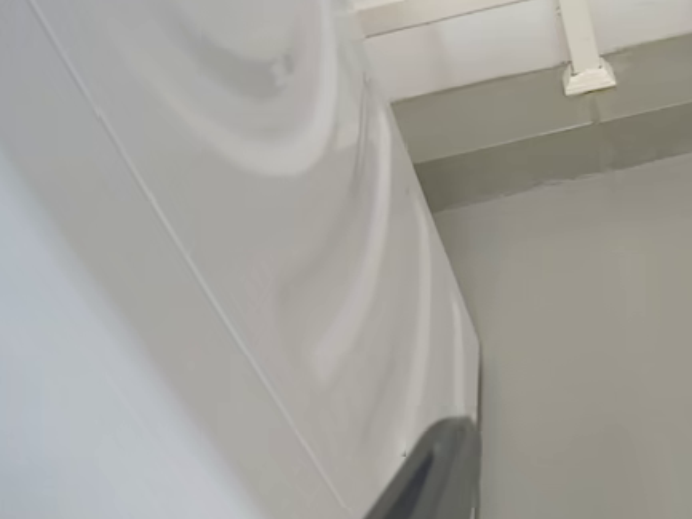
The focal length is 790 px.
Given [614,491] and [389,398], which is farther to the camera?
[614,491]

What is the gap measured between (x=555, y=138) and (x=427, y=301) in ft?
1.62

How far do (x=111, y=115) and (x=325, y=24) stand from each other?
0.30 m

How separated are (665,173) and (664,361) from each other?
1.249ft

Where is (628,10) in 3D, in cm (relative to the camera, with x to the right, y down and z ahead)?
(42.1, -38.9, 120.1)

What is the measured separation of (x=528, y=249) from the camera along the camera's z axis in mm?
949

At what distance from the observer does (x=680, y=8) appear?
3.883ft

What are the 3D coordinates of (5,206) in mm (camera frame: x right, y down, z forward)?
(-90, -13, 260)

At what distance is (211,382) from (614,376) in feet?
1.61

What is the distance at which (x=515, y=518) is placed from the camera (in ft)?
2.00

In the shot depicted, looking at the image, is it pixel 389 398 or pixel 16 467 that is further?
pixel 389 398

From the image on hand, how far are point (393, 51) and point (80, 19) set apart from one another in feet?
3.19

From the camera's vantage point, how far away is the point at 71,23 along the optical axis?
298mm

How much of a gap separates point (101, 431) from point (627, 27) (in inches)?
44.30

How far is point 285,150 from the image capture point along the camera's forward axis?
441mm

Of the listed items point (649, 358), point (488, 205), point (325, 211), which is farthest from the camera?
point (488, 205)

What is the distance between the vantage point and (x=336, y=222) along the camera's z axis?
19.25 inches

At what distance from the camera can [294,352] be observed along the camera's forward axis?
1.258 feet

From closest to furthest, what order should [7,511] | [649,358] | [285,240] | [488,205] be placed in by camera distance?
1. [7,511]
2. [285,240]
3. [649,358]
4. [488,205]

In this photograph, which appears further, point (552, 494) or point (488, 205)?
point (488, 205)

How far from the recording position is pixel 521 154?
3.514 ft

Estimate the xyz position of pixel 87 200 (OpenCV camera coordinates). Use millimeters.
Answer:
(-75, -16, 280)

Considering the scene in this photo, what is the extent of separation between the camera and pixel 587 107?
107.6cm
